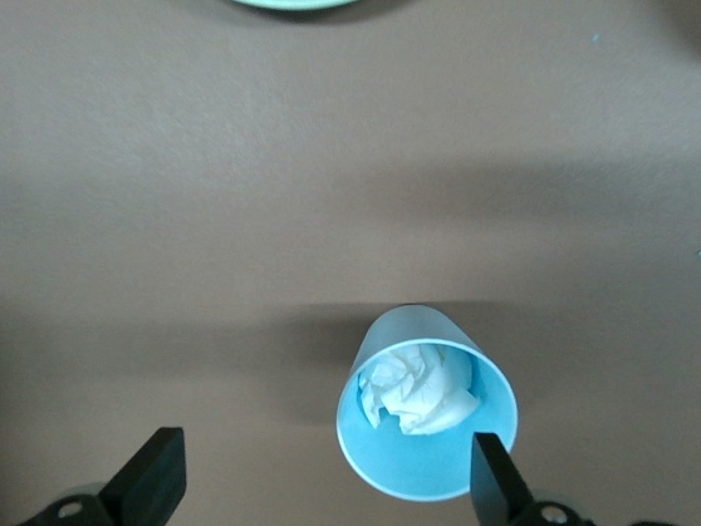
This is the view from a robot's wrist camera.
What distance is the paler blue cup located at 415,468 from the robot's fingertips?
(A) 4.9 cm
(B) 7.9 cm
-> B
